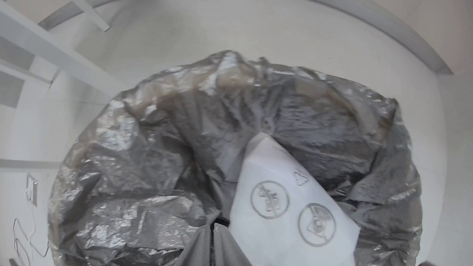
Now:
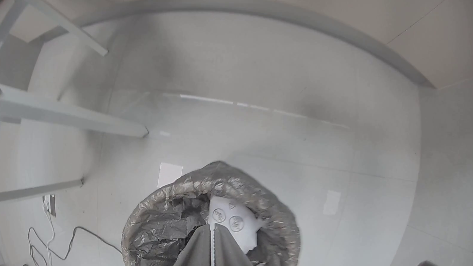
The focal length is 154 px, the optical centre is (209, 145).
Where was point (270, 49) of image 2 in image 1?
[286, 19]
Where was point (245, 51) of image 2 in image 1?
[259, 19]
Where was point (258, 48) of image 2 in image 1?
[273, 18]
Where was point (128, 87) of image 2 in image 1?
[126, 57]
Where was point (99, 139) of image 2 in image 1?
[87, 115]
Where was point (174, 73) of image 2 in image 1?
[178, 40]
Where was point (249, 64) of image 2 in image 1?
[264, 31]
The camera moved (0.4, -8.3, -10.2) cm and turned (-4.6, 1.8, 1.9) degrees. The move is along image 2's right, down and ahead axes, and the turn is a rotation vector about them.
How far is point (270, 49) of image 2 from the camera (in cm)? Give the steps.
Match in image 1: (286, 19)
Lens distortion: too large to triangulate
Estimated depth ≈ 39.8 cm
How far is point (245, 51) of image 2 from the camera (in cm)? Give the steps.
Match in image 1: (259, 19)
Lens distortion: too large to triangulate
Estimated depth ≈ 40.6 cm
